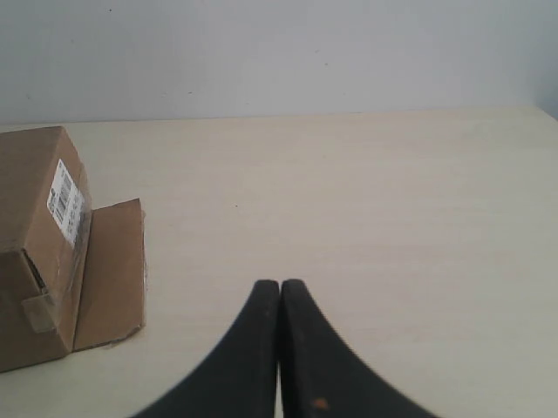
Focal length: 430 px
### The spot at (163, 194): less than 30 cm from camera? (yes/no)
No

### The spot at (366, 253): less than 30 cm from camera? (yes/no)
No

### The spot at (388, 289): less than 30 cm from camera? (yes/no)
No

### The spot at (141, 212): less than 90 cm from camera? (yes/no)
Yes

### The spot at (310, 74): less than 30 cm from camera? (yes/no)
No

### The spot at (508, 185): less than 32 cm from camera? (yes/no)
No

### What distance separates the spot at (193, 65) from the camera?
64.2 cm

